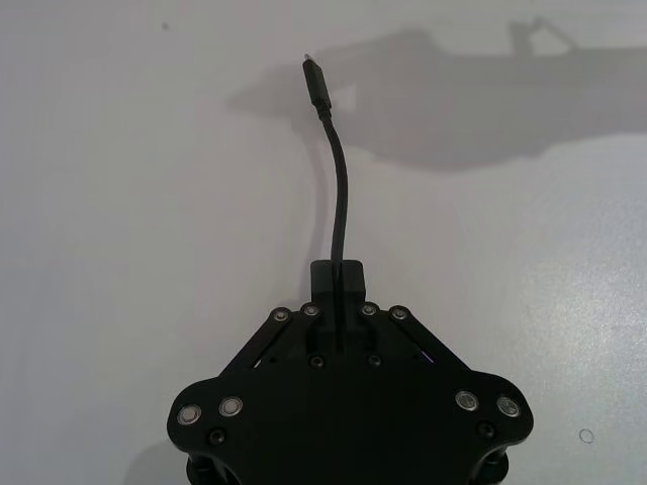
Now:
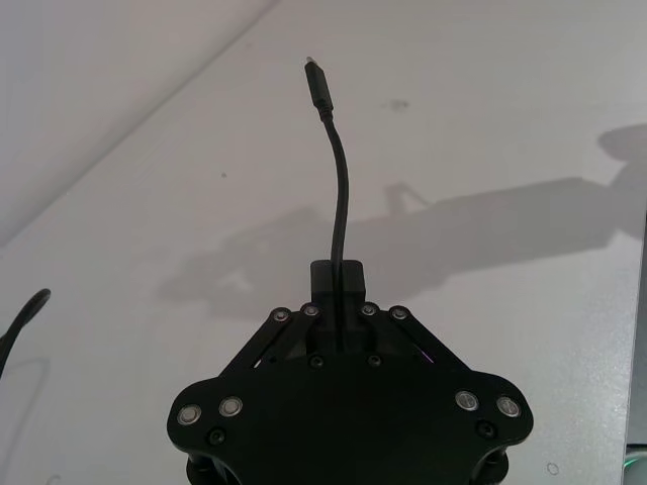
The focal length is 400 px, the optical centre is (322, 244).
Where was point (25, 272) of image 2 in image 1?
out of view
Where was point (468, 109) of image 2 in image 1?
out of view
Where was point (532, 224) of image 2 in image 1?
[574, 121]
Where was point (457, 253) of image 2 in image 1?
[478, 147]
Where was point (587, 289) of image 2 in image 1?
[634, 208]
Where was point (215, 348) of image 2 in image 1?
[150, 245]
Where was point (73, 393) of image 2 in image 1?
out of view
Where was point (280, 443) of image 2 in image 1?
on the gripper
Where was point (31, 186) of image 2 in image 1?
out of view
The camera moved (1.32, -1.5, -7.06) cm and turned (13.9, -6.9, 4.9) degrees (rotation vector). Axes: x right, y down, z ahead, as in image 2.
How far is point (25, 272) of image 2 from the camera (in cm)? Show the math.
Same point in image 1: out of view, so can't triangulate
Depth by eye: about 36.5 cm
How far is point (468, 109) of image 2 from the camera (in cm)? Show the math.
Same point in image 1: out of view, so can't triangulate
Depth by eye: about 38.4 cm
